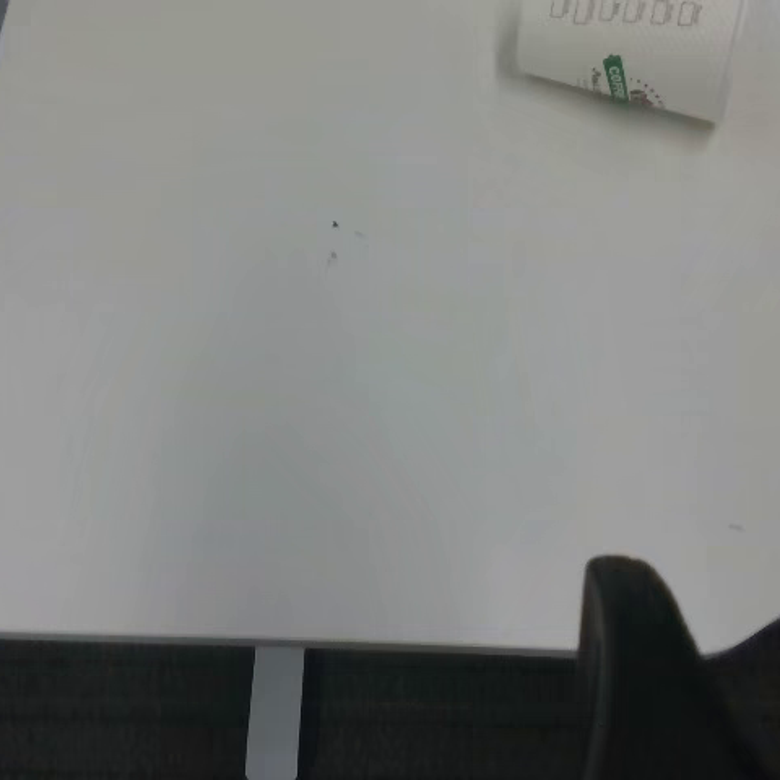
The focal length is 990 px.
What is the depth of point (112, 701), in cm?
132.9
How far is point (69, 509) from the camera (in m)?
0.51
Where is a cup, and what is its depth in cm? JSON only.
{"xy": [626, 56], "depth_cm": 55.7}
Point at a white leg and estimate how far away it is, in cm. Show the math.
Position in the image: (277, 715)
Edges: (250, 711), (299, 715)
Span in pixels = sqrt((299 - 250)^2 + (715 - 711)^2) = 49 px
True span ≈ 6.5 cm
Depth = focal length * true span / span in pixels = 990 * 6.5 / 49 = 131.3 cm
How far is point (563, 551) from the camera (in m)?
0.50
